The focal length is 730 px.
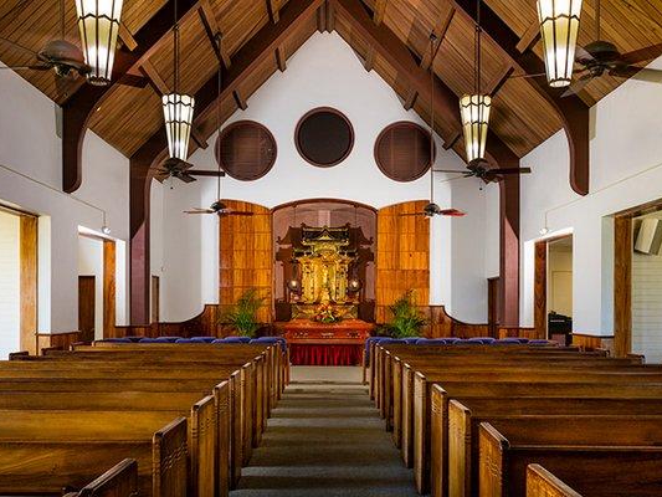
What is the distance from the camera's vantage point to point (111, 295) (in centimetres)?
1209

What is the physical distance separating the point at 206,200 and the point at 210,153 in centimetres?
94

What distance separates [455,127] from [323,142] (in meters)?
2.73

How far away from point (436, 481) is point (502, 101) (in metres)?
8.17

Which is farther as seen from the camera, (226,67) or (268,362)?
(226,67)

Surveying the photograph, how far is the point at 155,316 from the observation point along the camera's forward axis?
1391 cm

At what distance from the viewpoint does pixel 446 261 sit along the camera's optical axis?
1425cm

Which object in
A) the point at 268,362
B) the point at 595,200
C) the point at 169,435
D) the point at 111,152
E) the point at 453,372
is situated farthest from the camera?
the point at 111,152

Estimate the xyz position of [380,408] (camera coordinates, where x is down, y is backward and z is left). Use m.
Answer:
(1.62, -7.35, -0.50)

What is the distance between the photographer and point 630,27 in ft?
24.2

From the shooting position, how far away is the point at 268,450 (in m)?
5.61

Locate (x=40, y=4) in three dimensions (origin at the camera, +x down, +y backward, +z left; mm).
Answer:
(-2396, -7094, 2854)

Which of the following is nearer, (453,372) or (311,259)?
(453,372)

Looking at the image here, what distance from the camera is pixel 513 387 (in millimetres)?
4249

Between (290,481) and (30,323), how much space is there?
5249 millimetres

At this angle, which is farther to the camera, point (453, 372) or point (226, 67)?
point (226, 67)

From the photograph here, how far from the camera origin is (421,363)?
5.71 m

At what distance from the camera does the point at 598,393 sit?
4171mm

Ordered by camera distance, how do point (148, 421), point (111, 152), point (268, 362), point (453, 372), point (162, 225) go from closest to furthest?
point (148, 421) → point (453, 372) → point (268, 362) → point (111, 152) → point (162, 225)

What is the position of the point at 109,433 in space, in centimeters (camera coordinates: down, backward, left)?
(76, -297, 91)

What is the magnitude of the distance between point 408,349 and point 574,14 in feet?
12.8

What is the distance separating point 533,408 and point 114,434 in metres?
1.90

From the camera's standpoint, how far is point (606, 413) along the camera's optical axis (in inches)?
134
